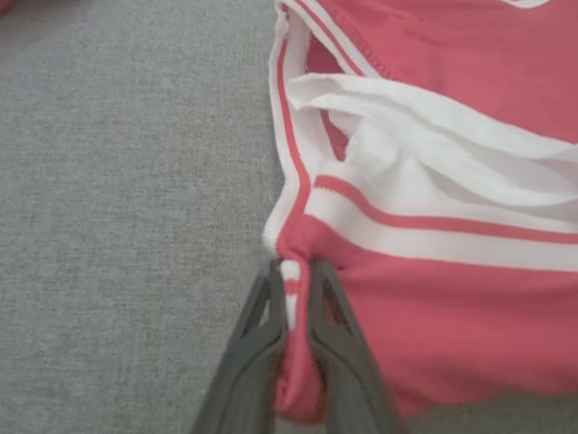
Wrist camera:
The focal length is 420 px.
[request] Along the viewing direction, how far away is the garment @ (561, 320)? Measure in centimeters. A rough figure will do. Tell me briefly.
[reply] 12 cm.
[request] Give me the range from the camera to the point at (148, 192). Measure in centimeters. A rough figure will do. Tell me briefly.
[reply] 15 cm, roughly.
[request] Which lies at a shorter distance from the camera: the point at (320, 3) or the point at (122, 180)? Tell me briefly.
[reply] The point at (122, 180) is nearer.
